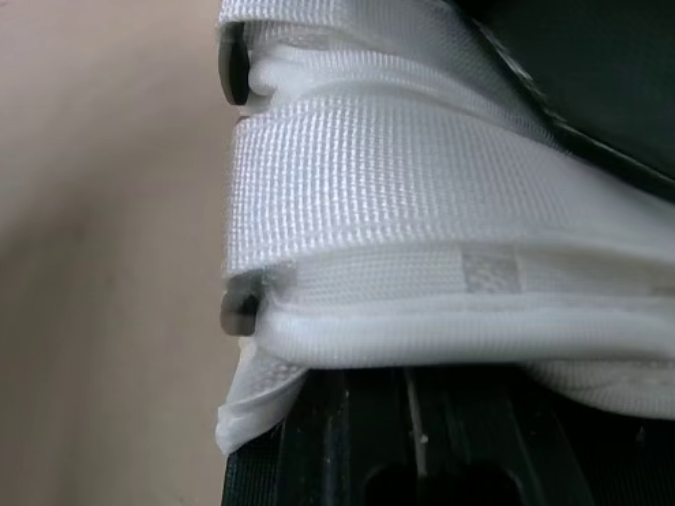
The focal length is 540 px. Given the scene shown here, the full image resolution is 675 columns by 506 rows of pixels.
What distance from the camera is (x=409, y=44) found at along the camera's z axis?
7.3cm

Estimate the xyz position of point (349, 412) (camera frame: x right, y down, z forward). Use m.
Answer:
(0.001, 0.017, 0.057)

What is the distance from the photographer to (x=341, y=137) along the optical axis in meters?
0.064

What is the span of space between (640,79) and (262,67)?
0.166 feet

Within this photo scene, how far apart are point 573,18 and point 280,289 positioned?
5.6 centimetres

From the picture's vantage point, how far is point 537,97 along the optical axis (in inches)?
2.87

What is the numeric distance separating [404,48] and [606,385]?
1.97 inches

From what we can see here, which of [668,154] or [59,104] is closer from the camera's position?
[668,154]

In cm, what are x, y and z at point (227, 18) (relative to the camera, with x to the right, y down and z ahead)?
(-1.6, -3.3, 7.6)

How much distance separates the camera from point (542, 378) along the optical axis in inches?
2.40

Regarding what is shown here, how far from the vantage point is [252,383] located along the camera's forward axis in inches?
2.65

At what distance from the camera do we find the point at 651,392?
0.062 meters

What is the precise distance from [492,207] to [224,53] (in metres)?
0.047

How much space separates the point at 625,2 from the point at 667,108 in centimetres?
1.8

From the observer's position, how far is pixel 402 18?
75 millimetres

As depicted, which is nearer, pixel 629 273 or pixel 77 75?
pixel 629 273

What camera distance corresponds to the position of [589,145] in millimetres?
68

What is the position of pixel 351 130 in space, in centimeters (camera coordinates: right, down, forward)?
(0.2, -1.5, 6.5)

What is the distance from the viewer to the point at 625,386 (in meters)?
0.062
